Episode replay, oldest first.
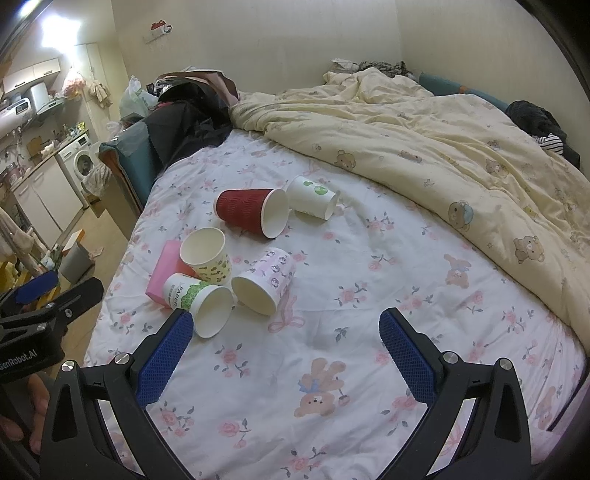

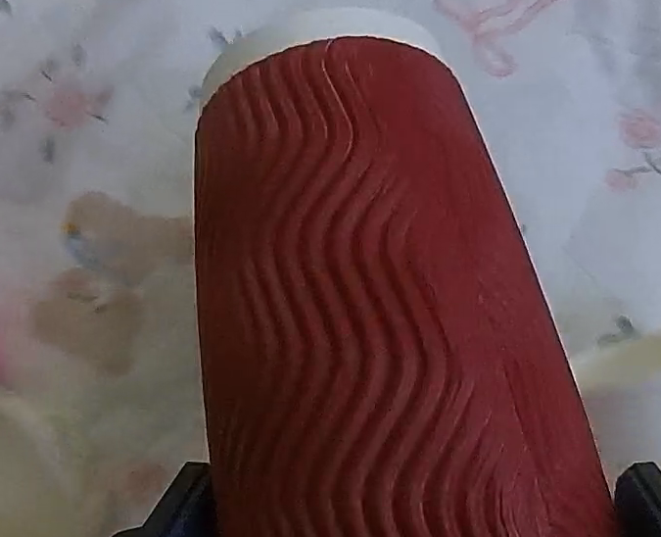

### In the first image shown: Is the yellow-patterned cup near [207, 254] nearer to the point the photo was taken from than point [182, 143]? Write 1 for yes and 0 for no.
1

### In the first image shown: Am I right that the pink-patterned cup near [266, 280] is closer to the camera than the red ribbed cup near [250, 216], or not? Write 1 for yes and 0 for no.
1

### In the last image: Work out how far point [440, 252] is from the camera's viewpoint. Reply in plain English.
Roughly 9.6 cm from the viewpoint.

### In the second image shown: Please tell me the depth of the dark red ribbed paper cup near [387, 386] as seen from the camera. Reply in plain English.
The depth is 8.5 cm.

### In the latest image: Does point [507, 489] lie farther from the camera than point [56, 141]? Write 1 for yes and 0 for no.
0

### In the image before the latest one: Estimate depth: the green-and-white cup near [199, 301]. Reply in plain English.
Close to 24.6 cm.

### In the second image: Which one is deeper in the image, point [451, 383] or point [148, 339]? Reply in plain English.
Point [148, 339] is farther.

